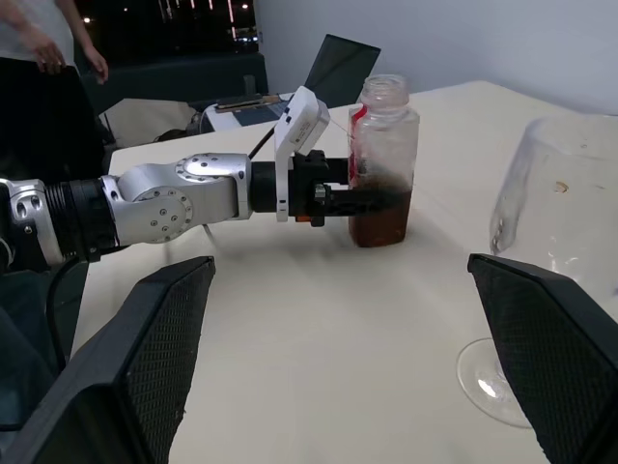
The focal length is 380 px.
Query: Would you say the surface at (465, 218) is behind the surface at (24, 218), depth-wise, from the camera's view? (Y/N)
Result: Y
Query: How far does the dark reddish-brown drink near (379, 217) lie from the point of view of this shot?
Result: roughly 377 mm
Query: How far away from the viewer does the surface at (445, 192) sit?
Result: roughly 476 mm
